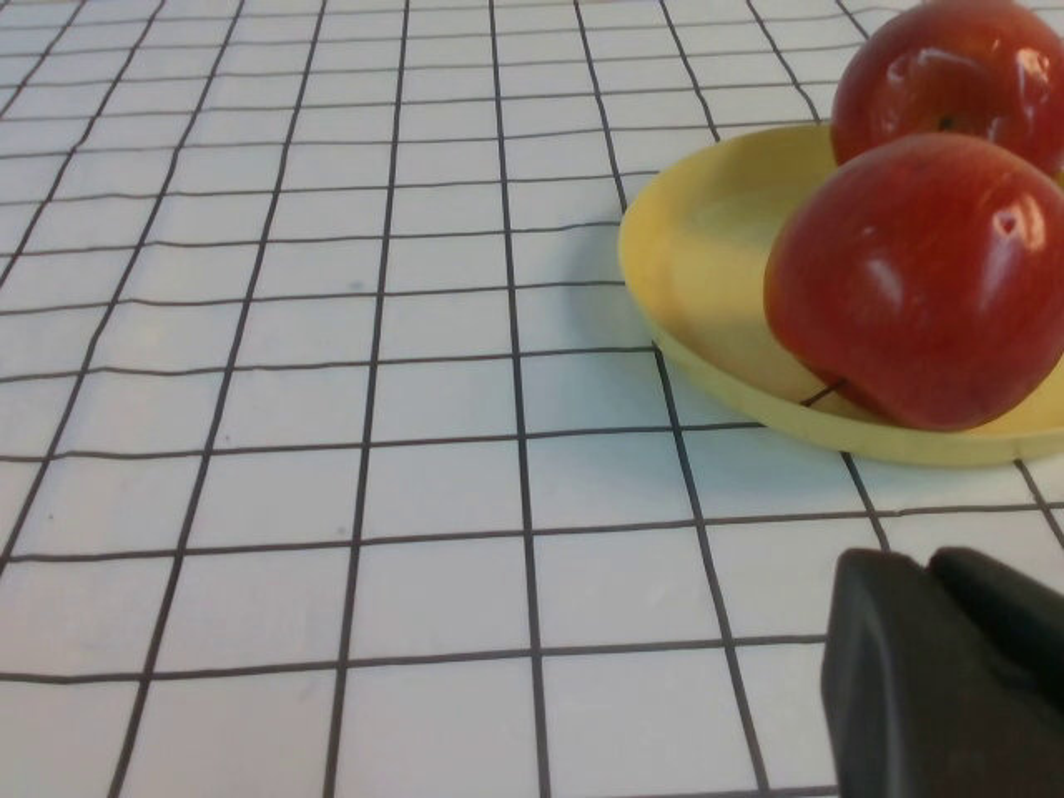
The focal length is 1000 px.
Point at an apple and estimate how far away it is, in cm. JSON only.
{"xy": [915, 275], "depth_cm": 24.5}
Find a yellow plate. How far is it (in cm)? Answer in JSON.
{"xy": [700, 228], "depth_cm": 37.3}
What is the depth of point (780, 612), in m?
0.250
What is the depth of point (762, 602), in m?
0.253
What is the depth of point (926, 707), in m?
0.078
